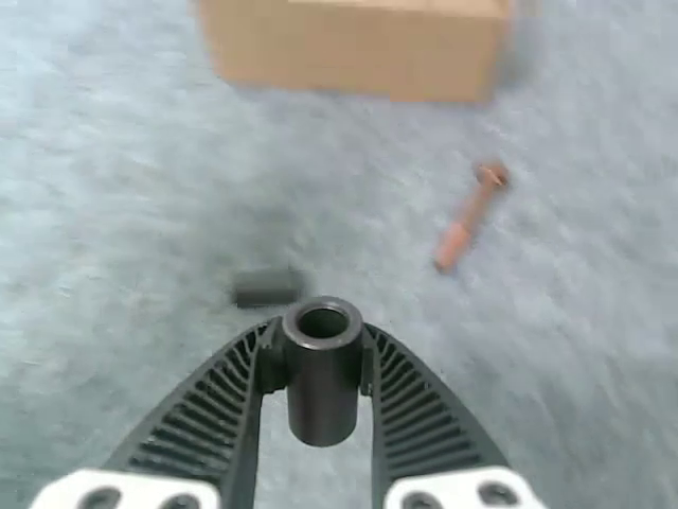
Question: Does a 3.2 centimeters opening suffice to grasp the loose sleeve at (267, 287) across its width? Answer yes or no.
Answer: yes

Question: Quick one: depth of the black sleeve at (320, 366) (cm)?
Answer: 11.5 centimeters

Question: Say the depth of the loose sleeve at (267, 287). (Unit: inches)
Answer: 9.7 inches

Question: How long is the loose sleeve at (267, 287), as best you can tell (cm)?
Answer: 4.1 centimeters

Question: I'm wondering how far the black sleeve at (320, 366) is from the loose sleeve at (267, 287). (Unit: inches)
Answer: 5.4 inches

